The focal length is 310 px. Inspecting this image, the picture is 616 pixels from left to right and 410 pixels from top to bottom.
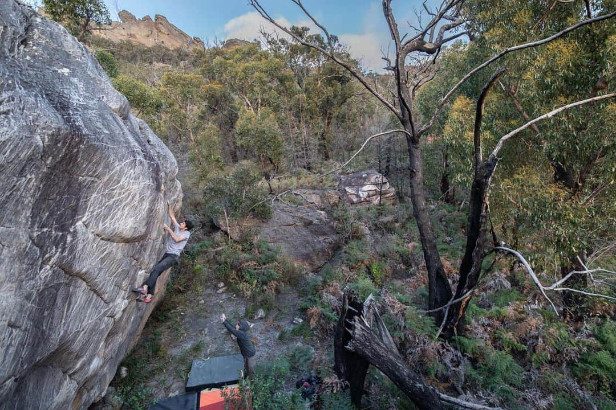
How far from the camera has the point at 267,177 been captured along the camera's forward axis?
55.9 ft

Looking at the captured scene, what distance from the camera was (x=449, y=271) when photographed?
880 centimetres

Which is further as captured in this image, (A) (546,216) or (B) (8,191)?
(A) (546,216)

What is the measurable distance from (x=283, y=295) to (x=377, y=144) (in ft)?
37.1

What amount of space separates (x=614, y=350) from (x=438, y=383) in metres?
3.45

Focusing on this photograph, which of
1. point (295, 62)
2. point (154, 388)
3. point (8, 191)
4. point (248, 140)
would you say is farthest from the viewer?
point (295, 62)

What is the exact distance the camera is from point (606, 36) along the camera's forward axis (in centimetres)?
541

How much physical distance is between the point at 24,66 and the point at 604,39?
855 cm

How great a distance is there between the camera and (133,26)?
53281 millimetres

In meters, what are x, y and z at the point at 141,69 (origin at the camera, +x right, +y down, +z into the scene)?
(-16.55, -13.54, 30.64)

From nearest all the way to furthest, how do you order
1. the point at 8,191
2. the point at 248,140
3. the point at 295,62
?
the point at 8,191, the point at 248,140, the point at 295,62

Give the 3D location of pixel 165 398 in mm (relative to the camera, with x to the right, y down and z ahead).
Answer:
(-2366, 3216, 5098)

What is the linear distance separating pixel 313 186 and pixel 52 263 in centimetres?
1242

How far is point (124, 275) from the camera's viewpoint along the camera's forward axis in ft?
13.9

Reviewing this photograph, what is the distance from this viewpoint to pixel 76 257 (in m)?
3.34

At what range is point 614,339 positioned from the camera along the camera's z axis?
5672mm

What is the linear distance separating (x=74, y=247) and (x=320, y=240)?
27.2 ft

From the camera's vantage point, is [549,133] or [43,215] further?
[549,133]

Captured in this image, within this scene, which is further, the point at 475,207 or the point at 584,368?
the point at 584,368

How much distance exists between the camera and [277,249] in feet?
31.9

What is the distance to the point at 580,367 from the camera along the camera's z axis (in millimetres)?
5445

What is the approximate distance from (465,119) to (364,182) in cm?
836

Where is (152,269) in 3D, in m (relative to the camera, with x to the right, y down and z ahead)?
(-2.56, 1.06, 5.05)
